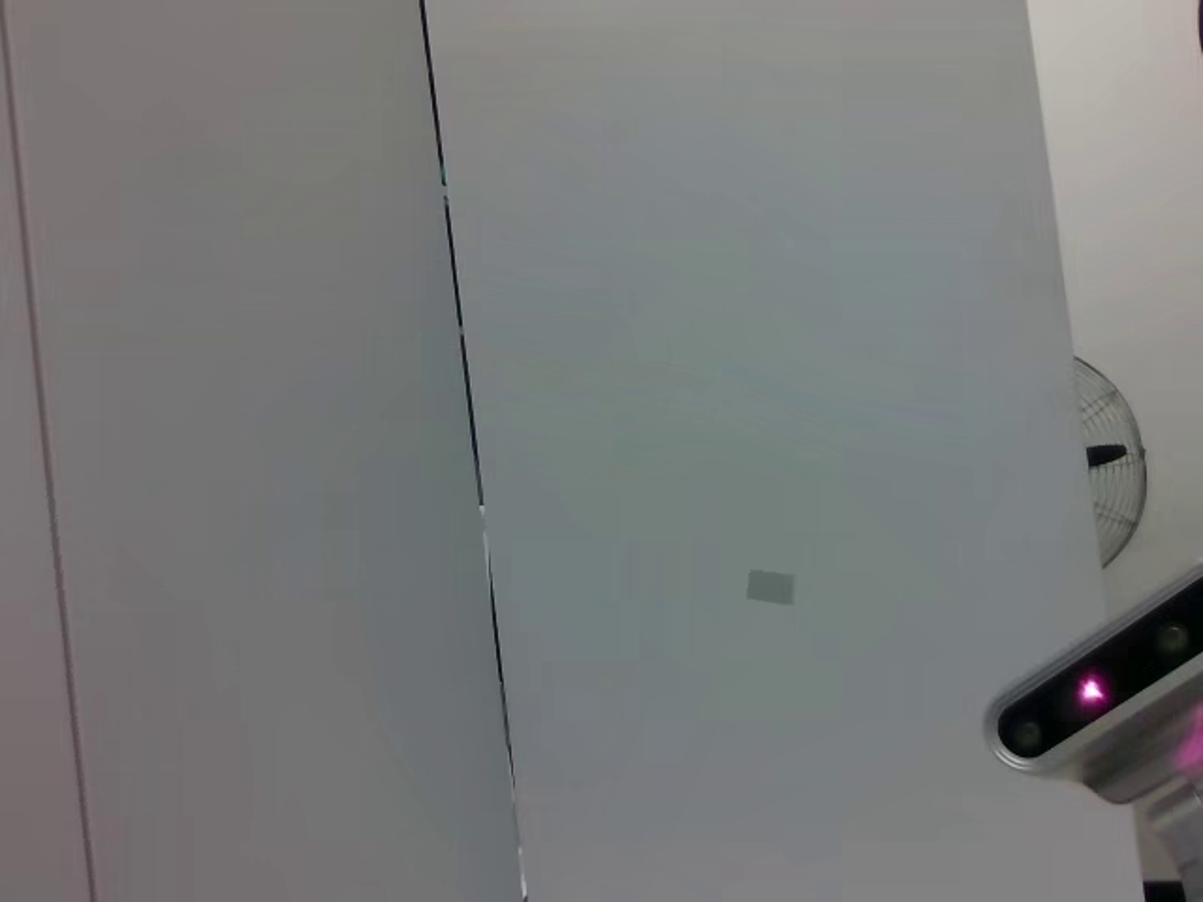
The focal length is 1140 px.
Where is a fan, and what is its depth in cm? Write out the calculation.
Pixel: (1109, 423)
Edge pixels: (1104, 376), (1127, 542)
Apparent size = √((1127 − 1104)² + (542 − 376)²) = 168 px
Actual size ≈ 32.3 cm
Distance from the camera = focal length × actual size / apparent size = 1140 × 32.3 / 168 = 219.2 cm
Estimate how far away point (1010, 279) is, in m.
0.714
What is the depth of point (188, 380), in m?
0.503
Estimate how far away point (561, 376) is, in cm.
78.2
